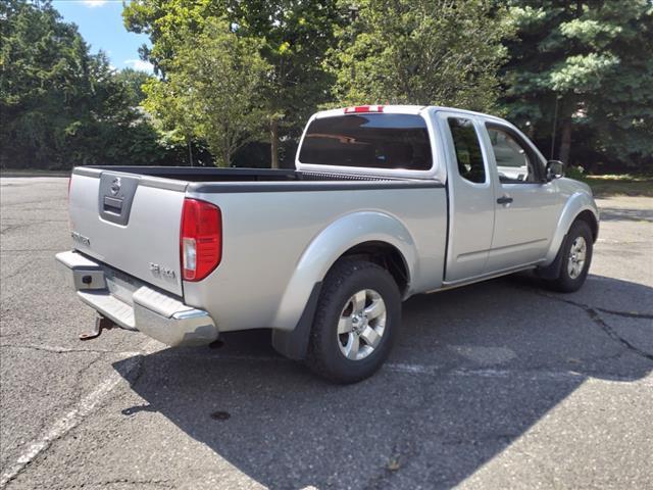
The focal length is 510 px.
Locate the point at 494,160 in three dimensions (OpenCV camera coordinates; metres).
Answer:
(1.47, -0.74, 4.46)

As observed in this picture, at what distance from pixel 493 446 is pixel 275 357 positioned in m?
1.70

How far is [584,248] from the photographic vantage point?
5.68 m

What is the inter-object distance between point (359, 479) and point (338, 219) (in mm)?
1462

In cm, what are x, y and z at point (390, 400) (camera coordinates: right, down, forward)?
(40, 98, 323)

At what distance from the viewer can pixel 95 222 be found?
342 cm

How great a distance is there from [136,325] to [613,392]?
307 cm

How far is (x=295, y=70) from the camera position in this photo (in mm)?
16766

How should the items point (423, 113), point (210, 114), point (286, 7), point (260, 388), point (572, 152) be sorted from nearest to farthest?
point (260, 388)
point (423, 113)
point (210, 114)
point (286, 7)
point (572, 152)

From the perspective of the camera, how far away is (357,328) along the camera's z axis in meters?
3.41

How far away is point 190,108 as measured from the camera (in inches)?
525

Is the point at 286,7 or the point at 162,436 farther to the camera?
the point at 286,7

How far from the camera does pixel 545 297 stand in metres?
5.47

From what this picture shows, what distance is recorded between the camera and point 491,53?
11500 millimetres

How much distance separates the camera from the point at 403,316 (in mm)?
4777

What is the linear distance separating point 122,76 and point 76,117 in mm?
6395

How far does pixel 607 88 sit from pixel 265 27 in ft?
35.8

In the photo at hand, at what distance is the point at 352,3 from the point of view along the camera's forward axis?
468 inches

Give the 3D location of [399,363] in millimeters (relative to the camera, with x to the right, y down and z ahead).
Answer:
(539, 878, 3766)

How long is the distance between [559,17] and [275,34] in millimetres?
9234

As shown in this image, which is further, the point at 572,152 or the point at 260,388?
the point at 572,152

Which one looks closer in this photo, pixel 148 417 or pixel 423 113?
pixel 148 417

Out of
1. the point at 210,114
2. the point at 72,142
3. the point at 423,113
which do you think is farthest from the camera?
the point at 72,142
